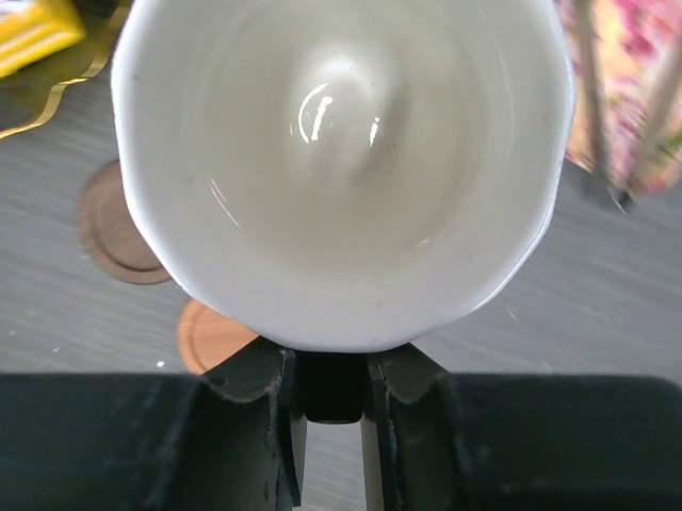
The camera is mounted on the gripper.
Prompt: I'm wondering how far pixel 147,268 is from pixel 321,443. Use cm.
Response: 18.6

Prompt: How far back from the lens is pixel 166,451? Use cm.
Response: 3.0

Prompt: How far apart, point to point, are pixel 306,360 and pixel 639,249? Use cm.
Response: 30.4

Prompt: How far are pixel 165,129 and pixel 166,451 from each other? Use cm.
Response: 6.3

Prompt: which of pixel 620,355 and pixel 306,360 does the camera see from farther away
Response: pixel 620,355

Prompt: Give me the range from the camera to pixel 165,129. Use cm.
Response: 7.7

